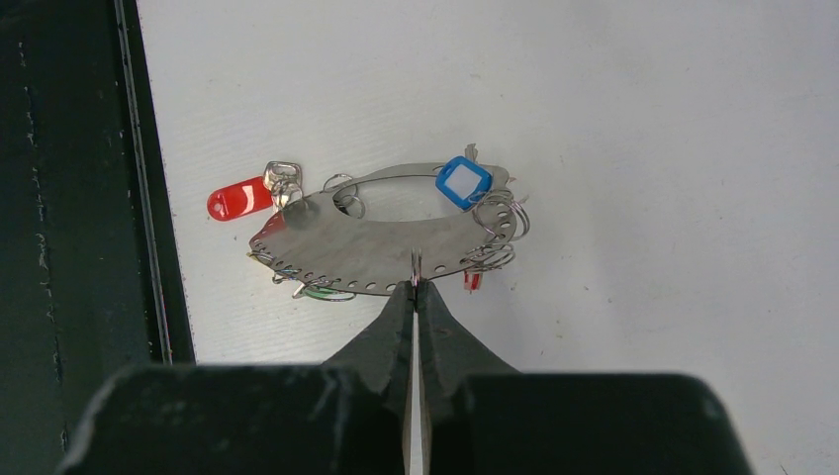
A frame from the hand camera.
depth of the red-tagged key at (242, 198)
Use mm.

291 millimeters

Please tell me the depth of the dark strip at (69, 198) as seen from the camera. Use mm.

298 millimeters

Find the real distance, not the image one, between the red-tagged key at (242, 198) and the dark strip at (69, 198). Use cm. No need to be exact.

13 centimeters

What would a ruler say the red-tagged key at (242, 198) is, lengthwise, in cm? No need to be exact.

4 centimeters

